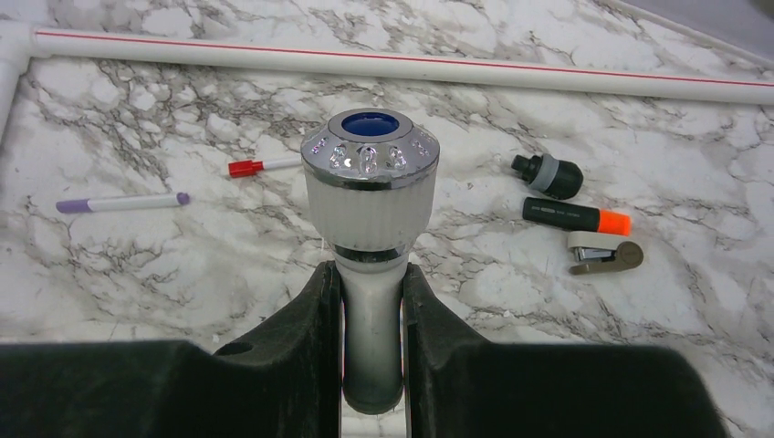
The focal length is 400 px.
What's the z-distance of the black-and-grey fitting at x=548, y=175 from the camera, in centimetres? 38
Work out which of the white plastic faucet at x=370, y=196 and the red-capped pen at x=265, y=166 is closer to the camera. white plastic faucet
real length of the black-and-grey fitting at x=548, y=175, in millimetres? 69
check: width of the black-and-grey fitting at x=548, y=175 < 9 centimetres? yes
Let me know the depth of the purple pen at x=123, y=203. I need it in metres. 0.38
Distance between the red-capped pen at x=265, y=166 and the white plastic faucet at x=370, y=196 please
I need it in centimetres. 33
